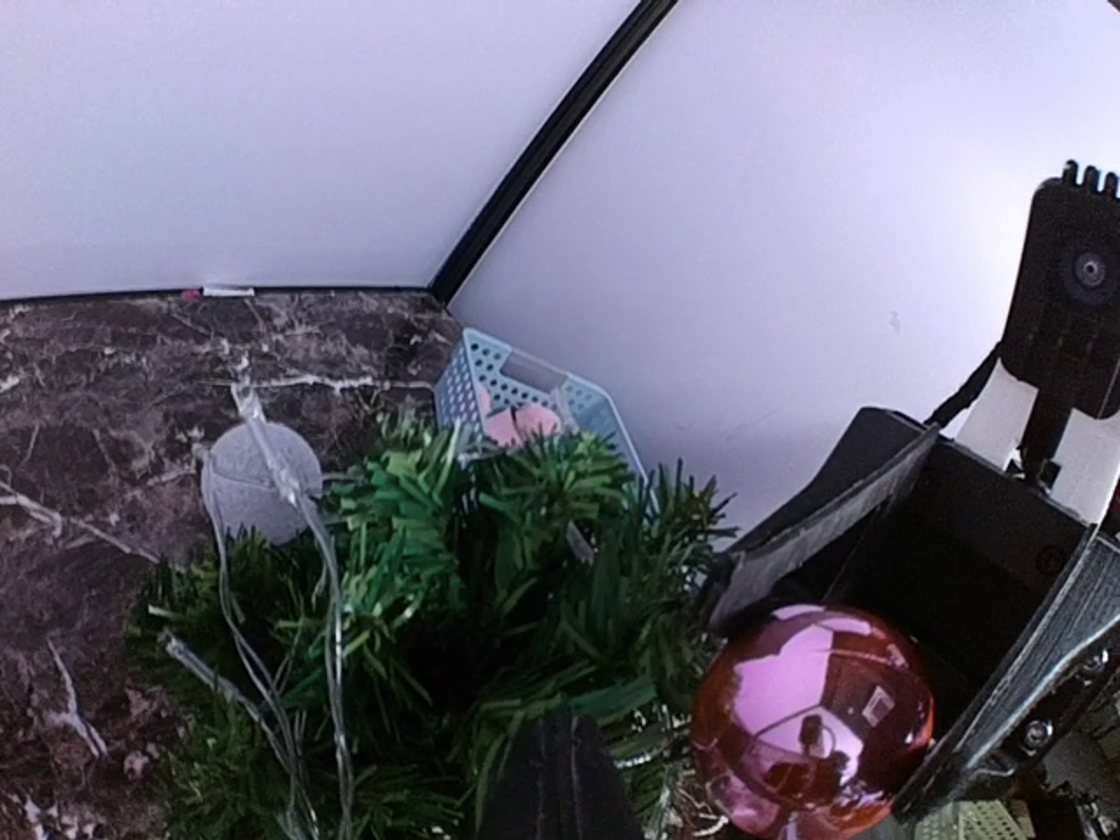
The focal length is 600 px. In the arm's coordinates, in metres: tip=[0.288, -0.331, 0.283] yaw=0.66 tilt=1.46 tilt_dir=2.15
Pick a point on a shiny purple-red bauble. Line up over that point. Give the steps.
Shiny purple-red bauble: pixel (814, 700)
Spot straight below the gripper: (438, 809)
Error right in the picture ≈ 0.029 m
Error up in the picture ≈ -0.001 m
Picture right, in the arm's axes = (cos(yaw), sin(yaw)) = (cos(0.66), sin(0.66)) = (0.790, 0.613)
Picture up, in the arm's axes = (-sin(yaw), cos(yaw)) = (-0.613, 0.790)
Move = error right × picture right + error up × picture up = 0.029 × (0.790, 0.613) + (-0.001) × (-0.613, 0.790) = (0.024, 0.017) m
New position = tip + move = (0.288, -0.331) + (0.024, 0.017) = (0.312, -0.314) m
Length of the move = √(0.024² + 0.017²) = 0.029 m
Lined up before the move (within 0.02 m)? 0.029 ≥ 0.02, so no
